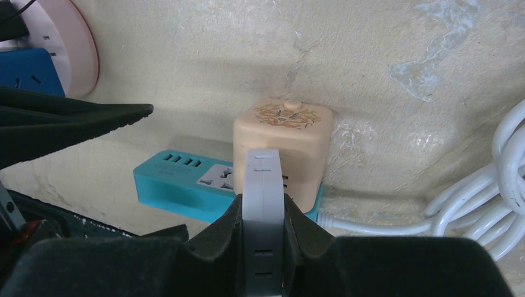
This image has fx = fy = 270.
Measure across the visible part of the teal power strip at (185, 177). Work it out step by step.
True size ≈ 5.4 cm
Edges: (178, 213), (191, 154)
Size in pixels = √((191 − 178)² + (213 − 154)²) = 60 px
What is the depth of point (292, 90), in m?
0.198
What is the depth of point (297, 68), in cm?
19.0
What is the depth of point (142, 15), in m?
0.210
